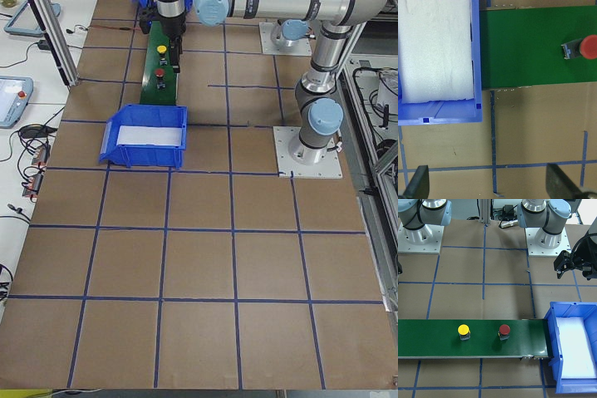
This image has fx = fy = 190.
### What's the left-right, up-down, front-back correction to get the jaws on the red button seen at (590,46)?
19.1 centimeters right / 13.0 centimeters up / 18.7 centimeters forward.

